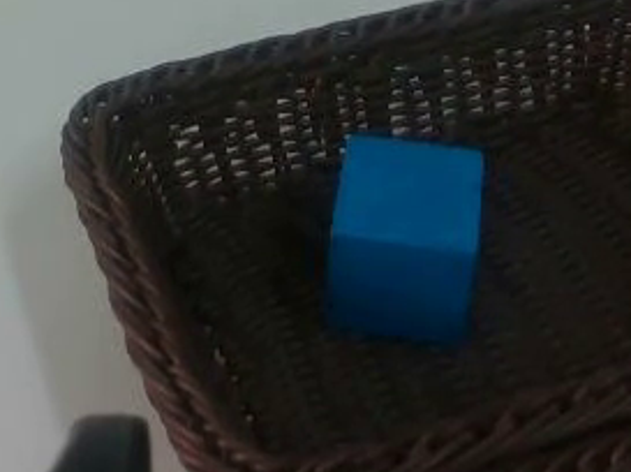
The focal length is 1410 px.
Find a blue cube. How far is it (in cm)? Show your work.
Pixel: (407, 209)
Opposite edges: (392, 335), (416, 142)
Apparent span = sqrt((416 - 392)^2 + (335 - 142)^2) = 194 px
Real span ≈ 6.9 cm
Distance = focal length * real span / apparent span = 1410 * 6.9 / 194 = 50.1 cm
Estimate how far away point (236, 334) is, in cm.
51.0
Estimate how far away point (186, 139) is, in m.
0.538
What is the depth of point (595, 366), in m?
0.499
